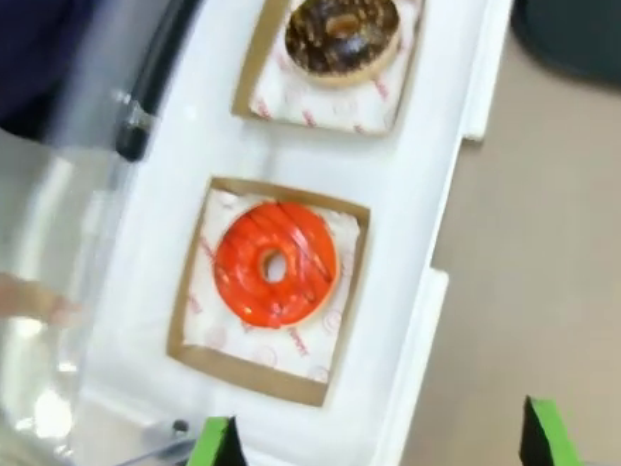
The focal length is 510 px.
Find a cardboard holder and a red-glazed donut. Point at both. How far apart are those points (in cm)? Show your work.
Cardboard holder: at (271, 381), depth ≈ 36.7 cm
Red-glazed donut: at (271, 229), depth ≈ 35.4 cm
Offset across the image ≈ 11.0 cm
Depth offset = 36.7 - 35.4 = 1.3 cm
Straight-line distance = √(offset across the image² + depth offset²) = √(11.0² + 1.3²) = 11.1 cm
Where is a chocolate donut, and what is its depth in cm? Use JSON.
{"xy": [343, 36], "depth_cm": 36.9}
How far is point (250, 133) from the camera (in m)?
0.410
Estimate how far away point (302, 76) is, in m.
0.395
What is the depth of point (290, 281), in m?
0.350
